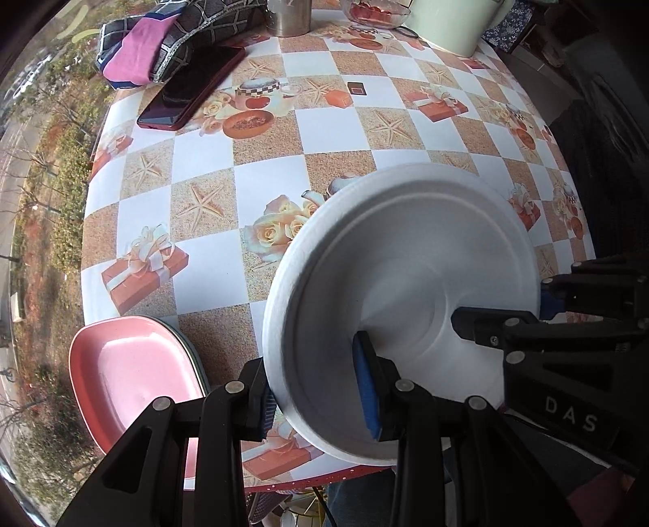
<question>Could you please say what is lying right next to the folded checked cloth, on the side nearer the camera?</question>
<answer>A dark phone</answer>
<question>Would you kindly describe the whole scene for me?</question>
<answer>A table covered with a checked, patterned tablecloth holds a large round white dish, a pink squarish dish, a dark phone and a folded cloth, with a few containers at the far end. Black gripper parts reach in from the bottom and right, and one set is at the white dish. On the left, trees and ground are visible far below, apparently through a window.</answer>
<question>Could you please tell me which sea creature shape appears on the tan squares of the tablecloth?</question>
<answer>Starfish</answer>
<question>Estimate how far from the lens the table at <267, 178> is.</question>
<answer>21.1 cm</answer>
<question>From this vantage point, how far off is the dark red phone at <190, 93>?</question>
<answer>20.8 cm</answer>
